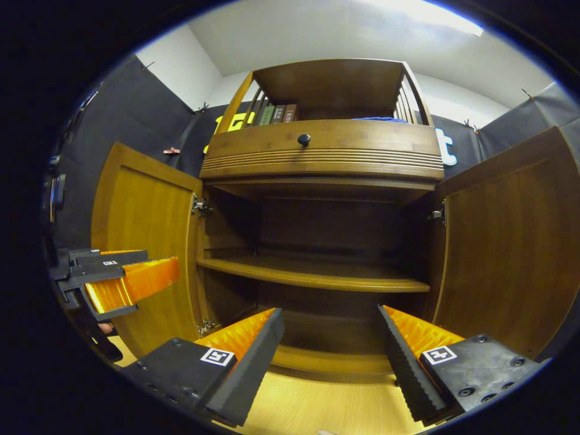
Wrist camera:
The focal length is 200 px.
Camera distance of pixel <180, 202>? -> around 38.9 centimetres
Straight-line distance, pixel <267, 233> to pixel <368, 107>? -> around 77.4 centimetres
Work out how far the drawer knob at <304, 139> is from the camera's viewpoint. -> around 36.3 centimetres
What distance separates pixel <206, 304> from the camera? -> around 47.8 centimetres
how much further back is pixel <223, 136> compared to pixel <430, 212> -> around 13.6 centimetres
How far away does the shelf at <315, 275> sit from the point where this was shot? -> around 43.0 centimetres
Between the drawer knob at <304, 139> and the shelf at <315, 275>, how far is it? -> around 34.1 centimetres
